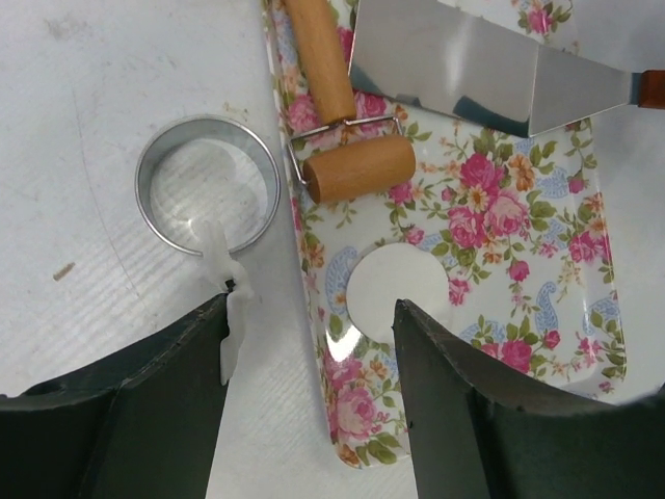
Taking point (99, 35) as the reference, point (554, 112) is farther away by 7.4 cm.
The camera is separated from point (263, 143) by 25.3 cm.
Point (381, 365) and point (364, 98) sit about 16.4 cm from each other.
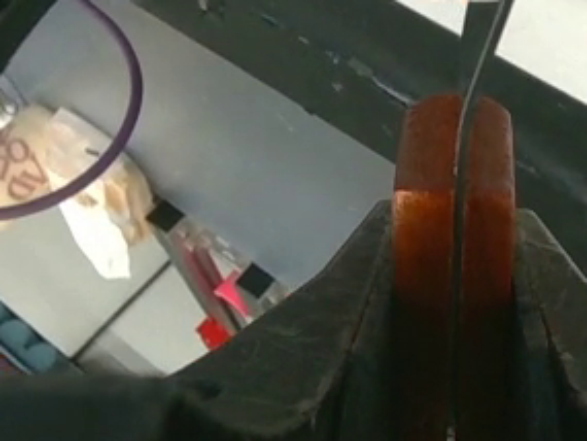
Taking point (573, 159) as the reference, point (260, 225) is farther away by 41.8 cm.
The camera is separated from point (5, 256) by 268.9 cm.
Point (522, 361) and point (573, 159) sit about 28.9 cm from each other.
